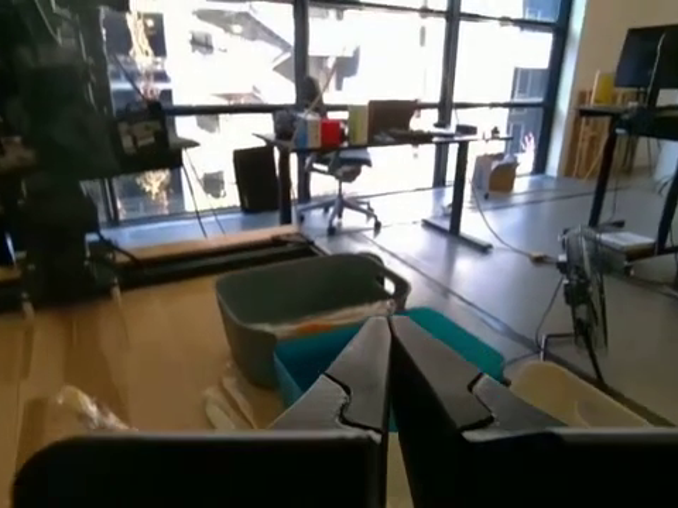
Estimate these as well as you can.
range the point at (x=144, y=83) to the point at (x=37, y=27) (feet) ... 10.2
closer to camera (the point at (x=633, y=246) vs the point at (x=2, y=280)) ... point at (x=2, y=280)
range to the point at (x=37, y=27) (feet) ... 1.5
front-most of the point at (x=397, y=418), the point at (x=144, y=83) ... point at (x=397, y=418)
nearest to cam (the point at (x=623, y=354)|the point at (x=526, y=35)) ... point at (x=623, y=354)
